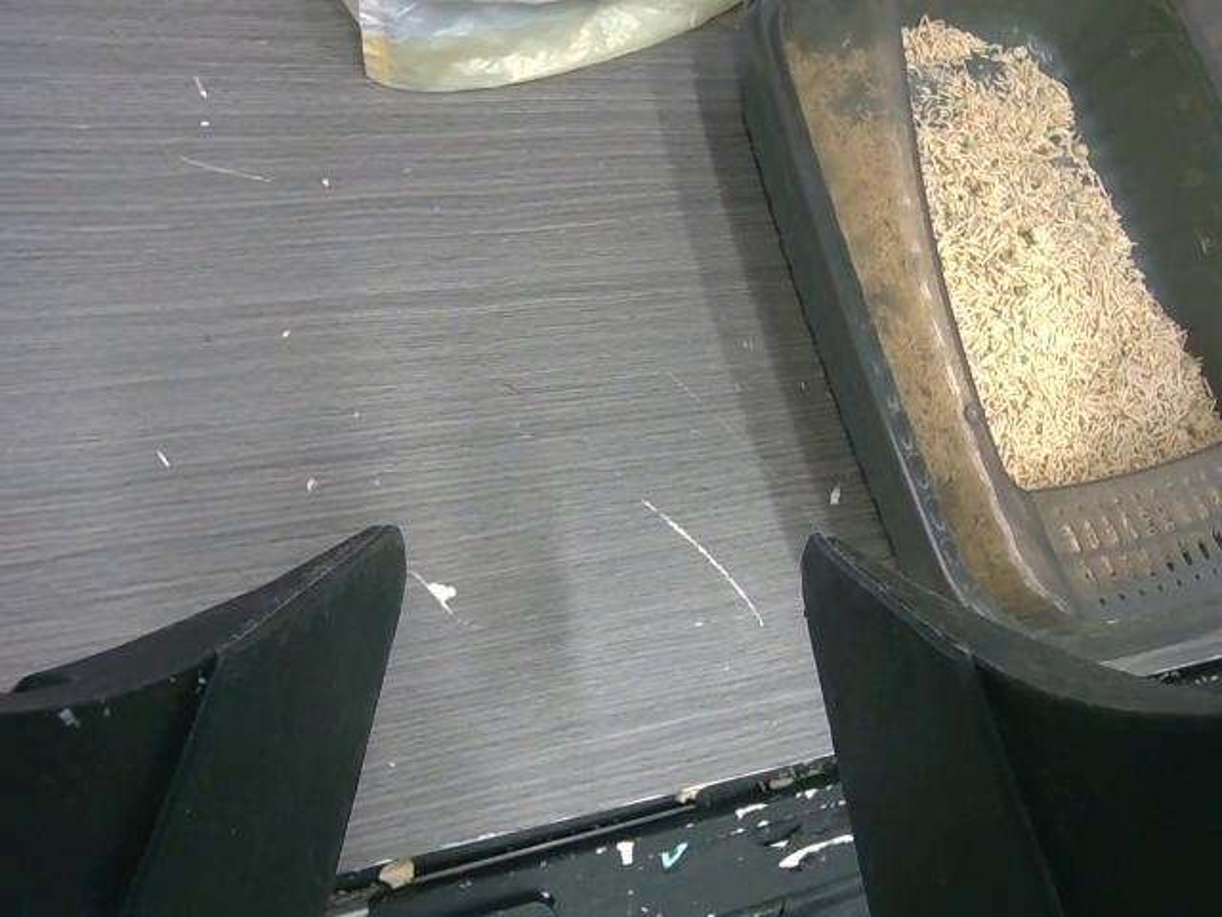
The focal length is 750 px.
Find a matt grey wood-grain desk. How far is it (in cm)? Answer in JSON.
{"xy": [382, 344], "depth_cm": 31.9}
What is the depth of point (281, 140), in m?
0.325
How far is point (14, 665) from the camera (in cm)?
26.7
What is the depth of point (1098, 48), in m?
0.415
